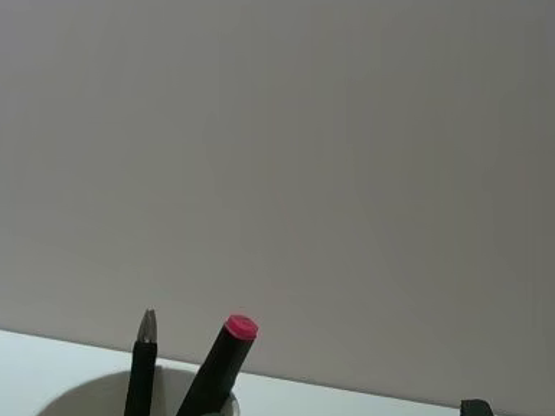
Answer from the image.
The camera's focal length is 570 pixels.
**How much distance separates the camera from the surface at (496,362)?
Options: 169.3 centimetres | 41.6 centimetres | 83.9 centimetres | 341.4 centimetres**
41.6 centimetres

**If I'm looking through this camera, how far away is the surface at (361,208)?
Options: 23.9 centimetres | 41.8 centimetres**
41.8 centimetres

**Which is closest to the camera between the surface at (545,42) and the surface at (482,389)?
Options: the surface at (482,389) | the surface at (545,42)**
the surface at (545,42)

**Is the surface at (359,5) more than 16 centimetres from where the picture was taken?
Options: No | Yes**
Yes

